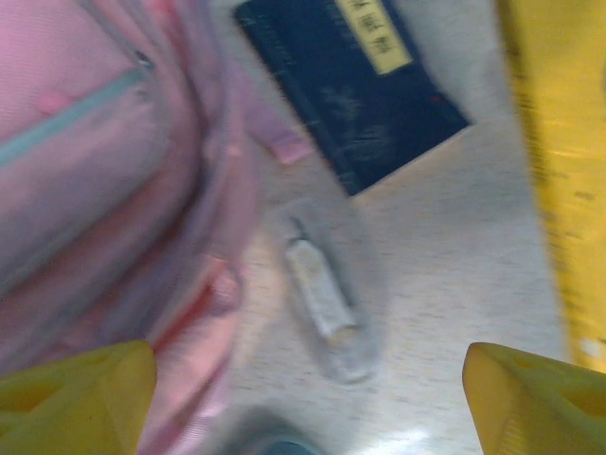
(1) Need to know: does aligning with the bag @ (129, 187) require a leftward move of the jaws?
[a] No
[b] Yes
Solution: [b]
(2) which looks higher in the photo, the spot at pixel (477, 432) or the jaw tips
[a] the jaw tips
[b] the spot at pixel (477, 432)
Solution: [a]
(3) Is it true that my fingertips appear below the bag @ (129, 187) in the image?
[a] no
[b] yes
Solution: [b]
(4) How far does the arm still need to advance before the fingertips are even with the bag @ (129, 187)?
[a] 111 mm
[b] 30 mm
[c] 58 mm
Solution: [a]
